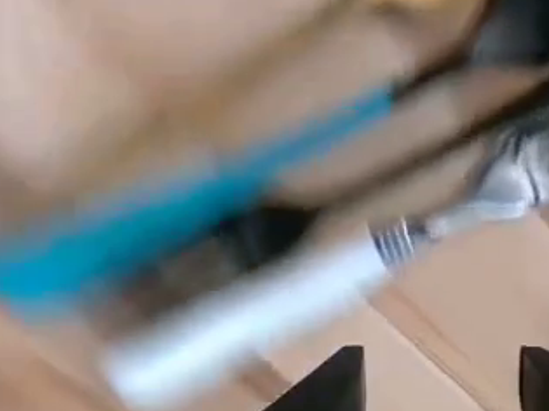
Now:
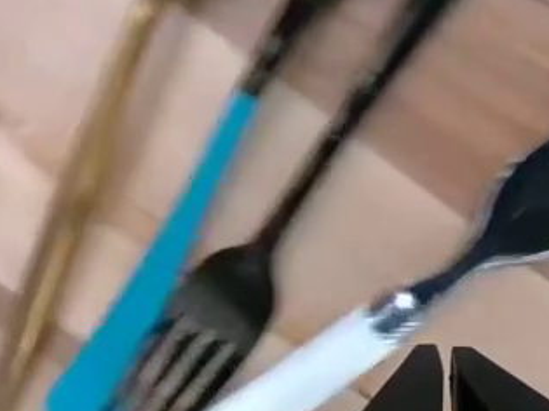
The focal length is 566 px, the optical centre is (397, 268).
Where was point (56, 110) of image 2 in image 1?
out of view
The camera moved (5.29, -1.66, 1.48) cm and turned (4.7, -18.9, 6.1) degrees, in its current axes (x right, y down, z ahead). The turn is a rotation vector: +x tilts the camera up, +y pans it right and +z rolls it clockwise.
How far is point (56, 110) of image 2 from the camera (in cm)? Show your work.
Match in image 1: out of view, so can't triangulate
Depth by eye ≈ 13.5 cm
